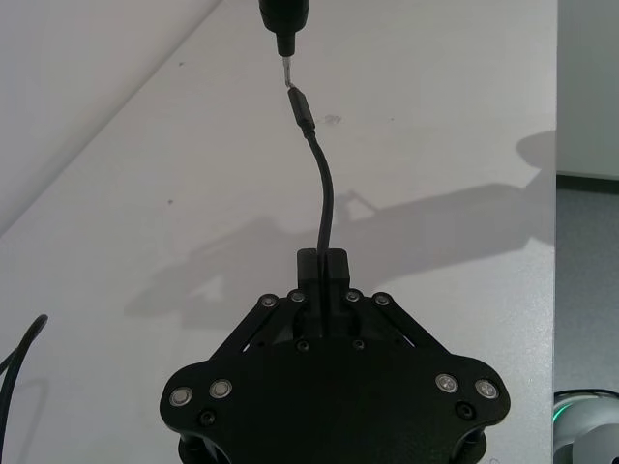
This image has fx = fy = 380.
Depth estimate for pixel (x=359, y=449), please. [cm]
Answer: About 9.4 cm.
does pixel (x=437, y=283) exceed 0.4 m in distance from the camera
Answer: No.
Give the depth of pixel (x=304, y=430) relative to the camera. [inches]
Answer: About 3.9 in.
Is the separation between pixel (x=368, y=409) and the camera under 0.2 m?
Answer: Yes.
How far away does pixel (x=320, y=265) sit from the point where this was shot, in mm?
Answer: About 171 mm.
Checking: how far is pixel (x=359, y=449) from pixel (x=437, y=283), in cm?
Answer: About 20.5 cm.
